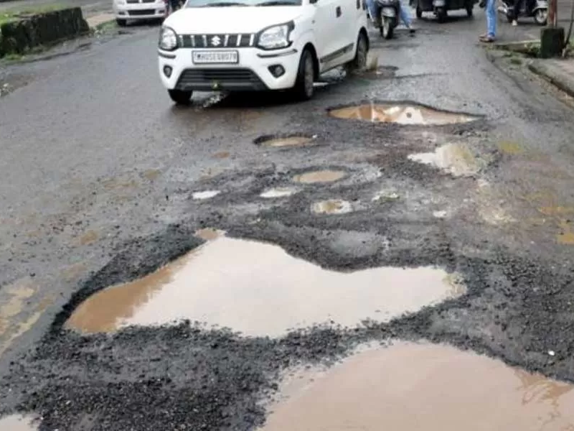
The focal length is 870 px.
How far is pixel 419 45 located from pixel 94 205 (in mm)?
11604

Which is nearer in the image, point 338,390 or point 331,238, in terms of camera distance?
point 338,390

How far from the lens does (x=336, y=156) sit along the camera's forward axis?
7757mm

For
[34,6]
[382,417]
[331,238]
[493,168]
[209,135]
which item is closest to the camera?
[382,417]

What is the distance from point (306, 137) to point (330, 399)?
530 cm

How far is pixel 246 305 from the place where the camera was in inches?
183

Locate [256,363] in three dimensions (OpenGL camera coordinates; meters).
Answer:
(-0.14, -0.67, -3.94)

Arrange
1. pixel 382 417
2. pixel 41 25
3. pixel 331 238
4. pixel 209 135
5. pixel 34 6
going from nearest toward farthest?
pixel 382 417 → pixel 331 238 → pixel 209 135 → pixel 41 25 → pixel 34 6

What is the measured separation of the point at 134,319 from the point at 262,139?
441 cm

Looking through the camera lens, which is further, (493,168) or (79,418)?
(493,168)

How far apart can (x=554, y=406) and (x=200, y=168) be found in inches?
186

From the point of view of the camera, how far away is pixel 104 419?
3.54 m

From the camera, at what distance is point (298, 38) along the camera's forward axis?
10810mm

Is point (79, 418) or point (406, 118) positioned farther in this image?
point (406, 118)

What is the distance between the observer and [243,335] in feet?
14.0

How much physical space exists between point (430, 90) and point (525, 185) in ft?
15.8

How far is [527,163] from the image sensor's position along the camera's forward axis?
7.30 meters

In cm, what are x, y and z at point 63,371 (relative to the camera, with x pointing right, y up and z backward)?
(-101, -70, -399)

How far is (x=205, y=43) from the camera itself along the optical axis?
1058 centimetres

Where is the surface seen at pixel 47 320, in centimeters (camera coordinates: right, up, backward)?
(-125, -55, -462)

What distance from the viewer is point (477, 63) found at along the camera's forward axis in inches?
557

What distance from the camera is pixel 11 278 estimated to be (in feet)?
17.4

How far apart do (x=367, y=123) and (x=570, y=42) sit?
7.89 metres
